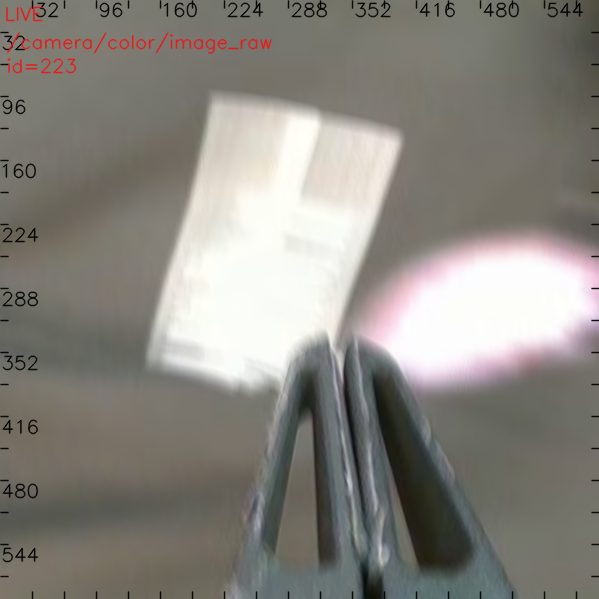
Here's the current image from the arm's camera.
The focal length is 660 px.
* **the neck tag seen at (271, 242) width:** 2 inches
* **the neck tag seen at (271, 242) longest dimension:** 3 inches
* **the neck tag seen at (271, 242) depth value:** 8 inches
